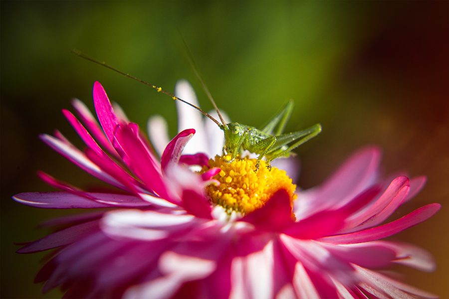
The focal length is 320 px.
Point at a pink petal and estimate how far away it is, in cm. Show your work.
Location: (77, 200)
Edges: (13, 198), (149, 204)
Size in the image = √((149 − 13)² + (204 − 198)²) = 136 px
True size ≈ 2.1 cm
Distance from the camera = focal length × true size ÷ size in the image = 320 × 2.1 ÷ 136 = 4.9 cm
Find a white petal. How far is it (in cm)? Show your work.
Location: (143, 224)
Edges: (101, 224), (190, 224)
Size in the image = 190 − 101 = 89 px
True size ≈ 1.1 cm
Distance from the camera = focal length × true size ÷ size in the image = 320 × 1.1 ÷ 89 = 4.0 cm
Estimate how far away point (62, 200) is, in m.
0.050
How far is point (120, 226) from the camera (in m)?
0.038
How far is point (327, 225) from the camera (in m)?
0.044
